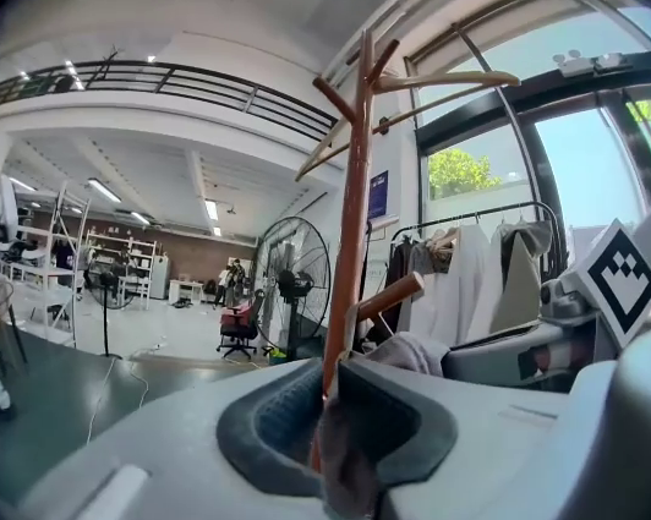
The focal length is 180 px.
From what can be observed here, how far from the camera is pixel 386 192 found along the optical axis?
5.168ft

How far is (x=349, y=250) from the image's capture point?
209mm

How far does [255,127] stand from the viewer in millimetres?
1816

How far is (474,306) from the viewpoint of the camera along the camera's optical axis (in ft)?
2.12

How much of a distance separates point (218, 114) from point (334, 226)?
75.03 inches

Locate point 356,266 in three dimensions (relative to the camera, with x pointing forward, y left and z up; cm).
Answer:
(20.7, -3.5, -0.7)

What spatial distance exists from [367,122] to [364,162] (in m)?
0.08

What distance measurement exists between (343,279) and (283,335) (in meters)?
1.97

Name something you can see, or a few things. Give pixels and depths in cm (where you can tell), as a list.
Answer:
- cap [350,475]
- pole [350,203]: 21.9 cm

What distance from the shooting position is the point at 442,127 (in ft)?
4.52

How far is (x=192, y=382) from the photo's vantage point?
4.399ft

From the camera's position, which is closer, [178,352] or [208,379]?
[208,379]

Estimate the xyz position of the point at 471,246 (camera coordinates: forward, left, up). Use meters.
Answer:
(0.726, -0.679, 0.072)

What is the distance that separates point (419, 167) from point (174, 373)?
3.20 meters

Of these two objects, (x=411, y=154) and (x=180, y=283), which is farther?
(x=180, y=283)

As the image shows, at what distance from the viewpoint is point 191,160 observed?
6.704 ft

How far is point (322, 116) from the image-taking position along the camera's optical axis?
259.6 cm

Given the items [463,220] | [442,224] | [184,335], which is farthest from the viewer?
[184,335]
